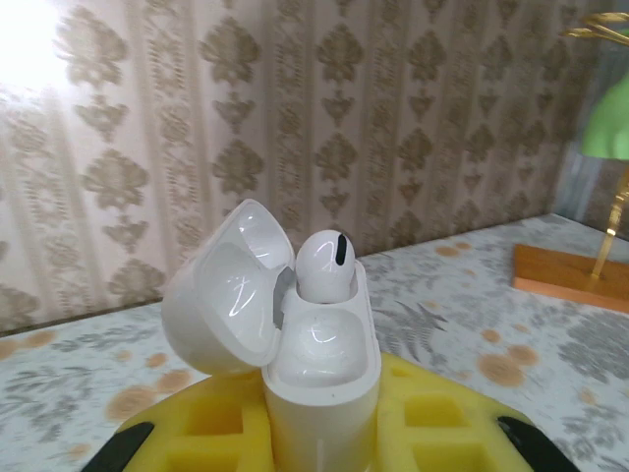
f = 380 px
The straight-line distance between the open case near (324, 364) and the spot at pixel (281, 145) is 463 millimetres.
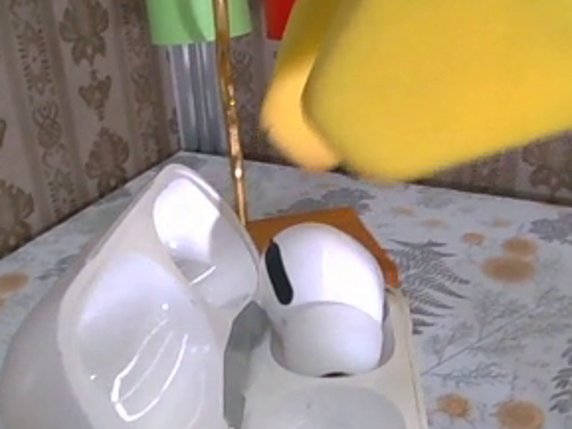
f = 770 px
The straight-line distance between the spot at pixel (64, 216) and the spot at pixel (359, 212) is 283 millimetres.
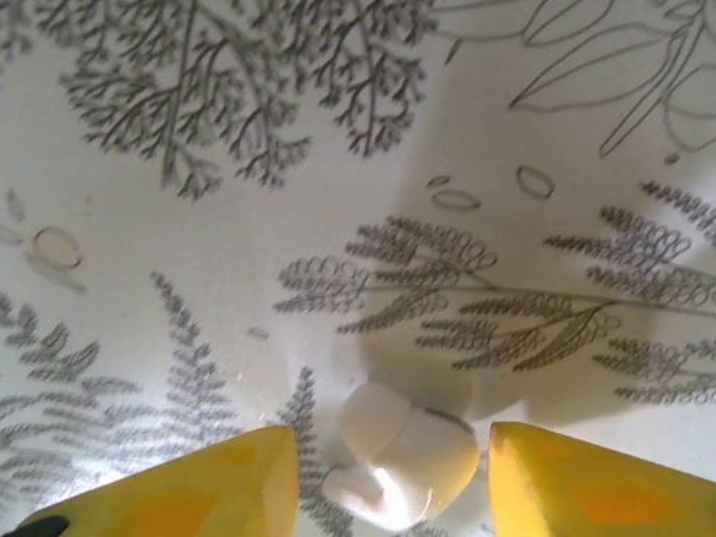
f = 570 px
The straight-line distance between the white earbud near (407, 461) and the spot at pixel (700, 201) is 57 millimetres.
